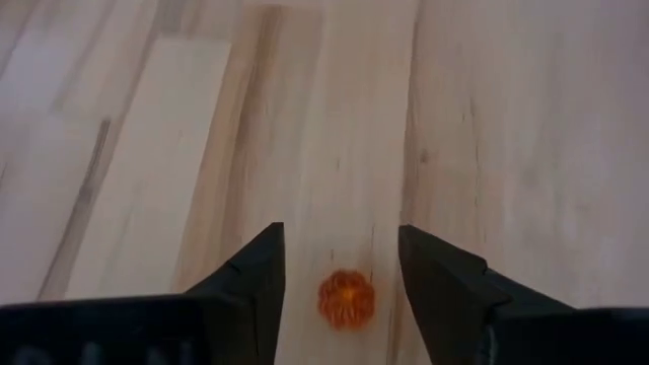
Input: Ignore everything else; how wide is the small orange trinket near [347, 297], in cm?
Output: The small orange trinket near [347, 297]: about 2.3 cm.
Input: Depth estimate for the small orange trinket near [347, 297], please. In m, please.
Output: 0.133 m.
